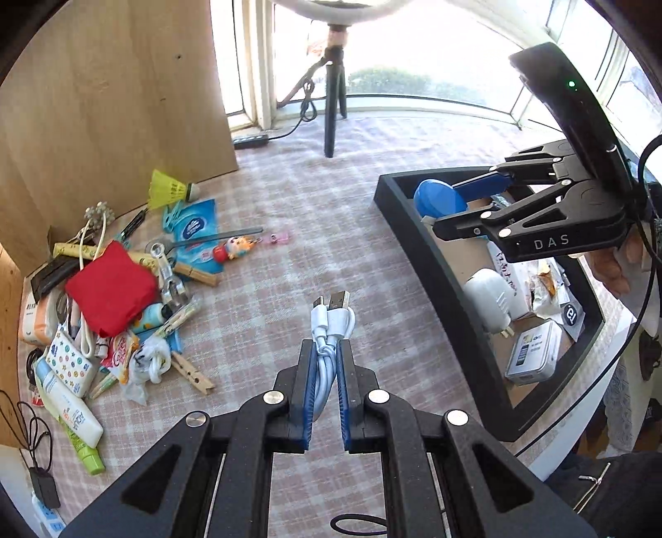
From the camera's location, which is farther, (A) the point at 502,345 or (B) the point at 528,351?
(A) the point at 502,345

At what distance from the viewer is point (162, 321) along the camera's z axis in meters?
0.23

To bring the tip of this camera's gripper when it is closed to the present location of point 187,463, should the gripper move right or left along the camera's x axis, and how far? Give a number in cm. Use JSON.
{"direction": "left", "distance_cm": 3.6}

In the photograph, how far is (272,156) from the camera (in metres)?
0.37

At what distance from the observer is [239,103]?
385 mm

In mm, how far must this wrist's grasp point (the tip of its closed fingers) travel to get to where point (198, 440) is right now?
85

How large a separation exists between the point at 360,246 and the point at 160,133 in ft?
1.04

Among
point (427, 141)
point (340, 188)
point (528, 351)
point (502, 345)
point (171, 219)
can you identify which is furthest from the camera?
point (427, 141)

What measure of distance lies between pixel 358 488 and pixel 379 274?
0.23 meters

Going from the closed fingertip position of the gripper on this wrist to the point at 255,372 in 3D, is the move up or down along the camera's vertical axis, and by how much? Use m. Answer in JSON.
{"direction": "down", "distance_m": 0.055}

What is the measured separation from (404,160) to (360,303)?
279mm

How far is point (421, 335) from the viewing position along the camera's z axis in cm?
25.7

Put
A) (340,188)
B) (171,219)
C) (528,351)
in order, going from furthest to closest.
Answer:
1. (340,188)
2. (171,219)
3. (528,351)

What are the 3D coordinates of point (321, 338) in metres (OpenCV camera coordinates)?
(-0.003, 0.028, 0.118)

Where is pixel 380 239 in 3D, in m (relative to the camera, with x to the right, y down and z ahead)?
(0.066, -0.050, 0.308)

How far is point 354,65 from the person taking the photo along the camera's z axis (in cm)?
39.1

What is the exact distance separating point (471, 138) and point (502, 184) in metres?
0.46

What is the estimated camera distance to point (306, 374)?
0.09m

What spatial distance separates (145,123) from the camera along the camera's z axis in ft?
0.75

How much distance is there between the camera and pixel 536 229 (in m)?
0.10

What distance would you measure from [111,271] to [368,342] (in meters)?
0.30

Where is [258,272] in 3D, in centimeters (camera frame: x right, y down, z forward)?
(-7.7, -0.9, 27.7)

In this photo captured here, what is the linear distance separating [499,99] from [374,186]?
27.57 inches

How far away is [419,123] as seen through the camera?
0.47 metres

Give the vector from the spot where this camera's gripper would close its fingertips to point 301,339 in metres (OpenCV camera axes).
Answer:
(-0.026, 0.024, 0.116)

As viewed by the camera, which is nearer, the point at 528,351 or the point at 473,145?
the point at 528,351
